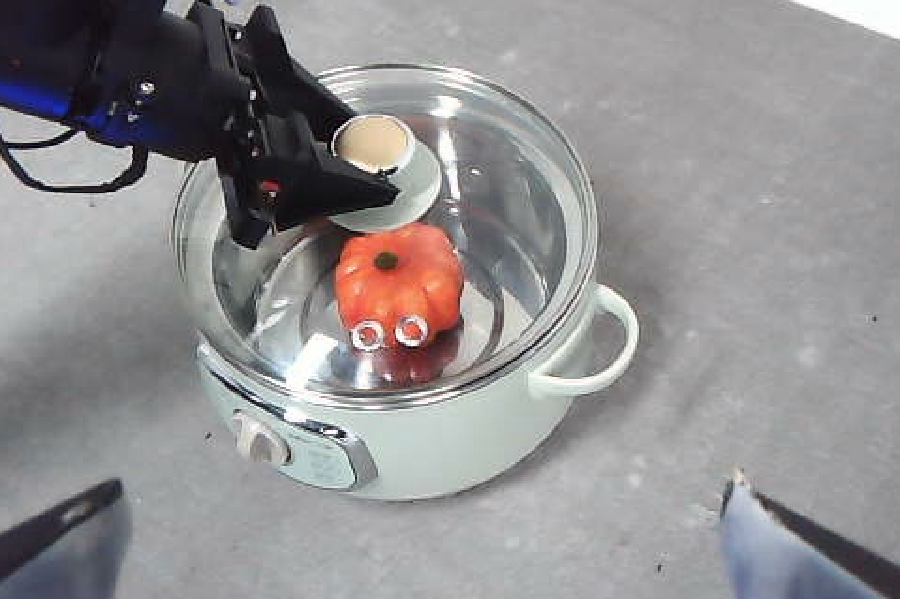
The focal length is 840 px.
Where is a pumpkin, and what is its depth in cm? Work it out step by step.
Location: (397, 278)
Opposite edges: (336, 304), (464, 277)
Span in the image = √((464 - 336)² + (304 - 277)²) = 131 px
Physical span ≈ 8.0 cm
Distance from the camera = focal length × physical span / span in the image = 840 × 8.0 / 131 = 51.3 cm
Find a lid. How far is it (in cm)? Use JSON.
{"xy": [453, 211], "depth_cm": 57.6}
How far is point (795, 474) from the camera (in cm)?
52.7
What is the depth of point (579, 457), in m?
0.542
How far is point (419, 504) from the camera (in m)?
0.532
